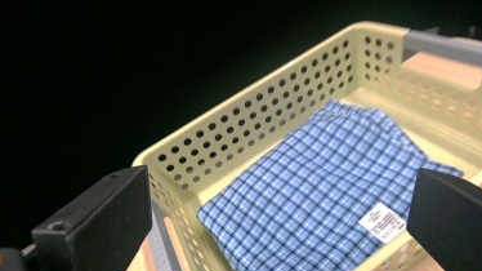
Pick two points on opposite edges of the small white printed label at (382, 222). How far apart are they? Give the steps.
Actual size ~ 2.5 cm
Opposite edges: (372, 235), (393, 211)
Size in the image = sqrt((393 - 372)**2 + (235 - 211)**2) = 32 px
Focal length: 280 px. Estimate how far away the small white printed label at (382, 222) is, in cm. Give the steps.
Distance = focal length * actual size / size in the image = 280 * 2.5 / 32 = 21.9 cm
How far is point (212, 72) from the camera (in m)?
0.517
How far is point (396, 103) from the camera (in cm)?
32.1
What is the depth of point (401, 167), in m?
0.239
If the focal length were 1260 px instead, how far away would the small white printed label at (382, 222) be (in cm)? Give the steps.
Distance = focal length * actual size / size in the image = 1260 * 2.5 / 32 = 98.4 cm
